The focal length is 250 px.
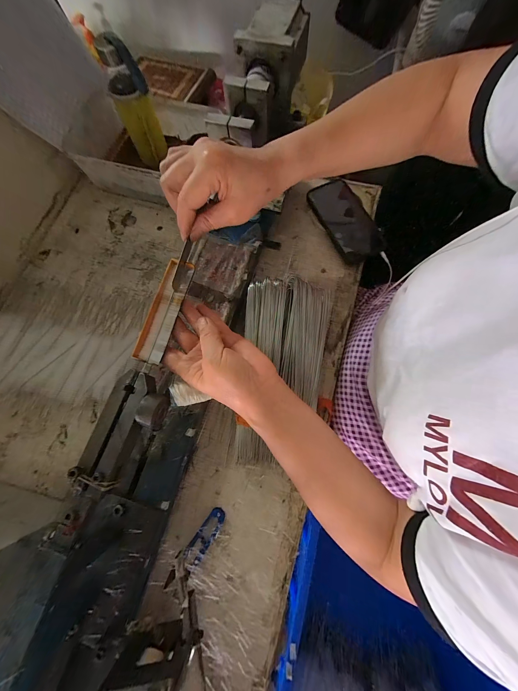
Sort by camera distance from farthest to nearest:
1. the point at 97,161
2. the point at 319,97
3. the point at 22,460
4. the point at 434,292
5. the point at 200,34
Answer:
the point at 200,34
the point at 319,97
the point at 97,161
the point at 22,460
the point at 434,292

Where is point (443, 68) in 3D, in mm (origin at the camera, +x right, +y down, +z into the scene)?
(177, -265, 237)

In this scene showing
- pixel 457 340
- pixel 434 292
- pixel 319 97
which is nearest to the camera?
pixel 457 340

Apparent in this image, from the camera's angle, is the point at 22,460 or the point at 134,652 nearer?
the point at 134,652

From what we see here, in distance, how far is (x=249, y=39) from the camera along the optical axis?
329mm

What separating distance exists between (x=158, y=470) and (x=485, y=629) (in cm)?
34.6

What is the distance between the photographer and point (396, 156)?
29.0 centimetres

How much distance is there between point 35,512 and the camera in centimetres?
30.7

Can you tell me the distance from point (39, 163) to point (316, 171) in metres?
0.574

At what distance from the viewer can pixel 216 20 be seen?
861mm

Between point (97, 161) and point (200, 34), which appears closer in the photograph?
point (97, 161)

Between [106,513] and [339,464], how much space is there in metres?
0.281

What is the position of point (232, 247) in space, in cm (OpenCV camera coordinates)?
(-4.5, -16.3, 41.5)

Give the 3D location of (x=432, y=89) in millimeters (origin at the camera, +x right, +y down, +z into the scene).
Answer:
(172, -253, 244)

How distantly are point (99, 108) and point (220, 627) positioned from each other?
0.853 meters

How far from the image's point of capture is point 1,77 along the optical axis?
0.373 m

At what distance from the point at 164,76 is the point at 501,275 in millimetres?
1331

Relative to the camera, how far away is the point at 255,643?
315mm

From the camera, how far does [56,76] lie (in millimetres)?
407

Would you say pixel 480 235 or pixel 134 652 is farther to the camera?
pixel 134 652

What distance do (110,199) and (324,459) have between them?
0.595 m

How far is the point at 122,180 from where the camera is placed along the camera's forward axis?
1.482 feet

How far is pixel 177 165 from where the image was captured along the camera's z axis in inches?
9.13
